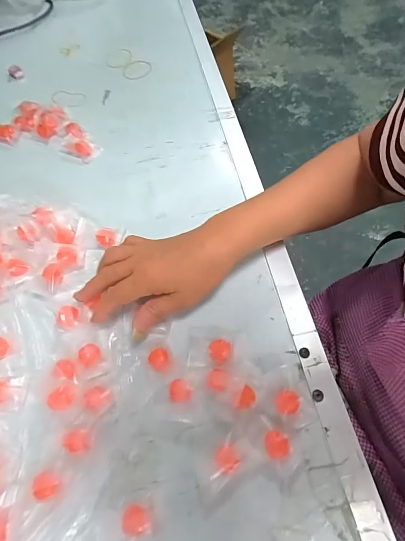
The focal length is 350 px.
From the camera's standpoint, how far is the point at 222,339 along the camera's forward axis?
1.126 ft

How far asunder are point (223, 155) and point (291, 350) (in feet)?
0.90

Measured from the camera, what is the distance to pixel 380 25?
1860mm

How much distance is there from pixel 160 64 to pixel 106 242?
36.2cm

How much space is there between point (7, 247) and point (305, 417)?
14.42 inches

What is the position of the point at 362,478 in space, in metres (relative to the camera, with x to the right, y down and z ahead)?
(0.128, 0.165, 0.272)

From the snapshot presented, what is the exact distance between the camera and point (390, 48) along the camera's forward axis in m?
1.67

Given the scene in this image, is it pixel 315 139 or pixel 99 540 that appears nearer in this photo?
pixel 99 540

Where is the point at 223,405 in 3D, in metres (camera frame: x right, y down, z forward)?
(0.019, 0.116, 0.304)

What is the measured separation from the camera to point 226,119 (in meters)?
0.50

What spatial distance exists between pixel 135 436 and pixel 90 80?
1.828ft

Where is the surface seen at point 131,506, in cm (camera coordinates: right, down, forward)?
(-5.5, 18.5, 28.6)

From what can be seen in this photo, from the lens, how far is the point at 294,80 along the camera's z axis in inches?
66.12

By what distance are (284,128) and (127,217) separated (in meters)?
1.19

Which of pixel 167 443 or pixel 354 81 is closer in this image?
pixel 167 443

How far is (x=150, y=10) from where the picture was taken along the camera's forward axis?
754mm

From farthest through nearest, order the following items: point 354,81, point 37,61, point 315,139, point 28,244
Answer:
point 354,81 > point 315,139 > point 37,61 > point 28,244

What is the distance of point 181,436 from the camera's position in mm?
309

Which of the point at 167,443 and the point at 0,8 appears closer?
the point at 167,443

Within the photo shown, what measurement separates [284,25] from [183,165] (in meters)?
1.94

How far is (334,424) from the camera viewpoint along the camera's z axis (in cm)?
29.3

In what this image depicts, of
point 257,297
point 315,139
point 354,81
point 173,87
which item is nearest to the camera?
point 257,297

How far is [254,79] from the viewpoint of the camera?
178.3 centimetres
